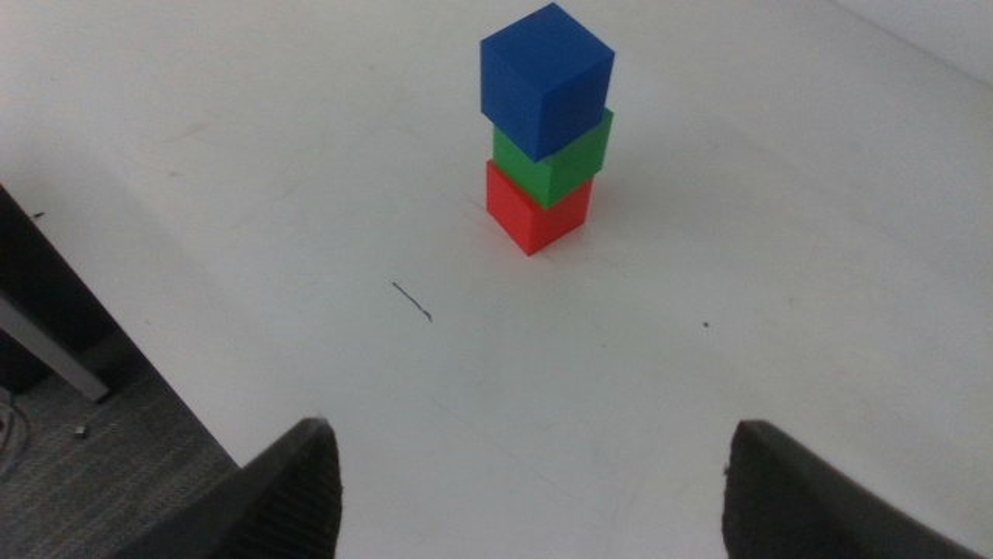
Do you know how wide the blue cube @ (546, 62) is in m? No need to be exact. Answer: 0.07 m
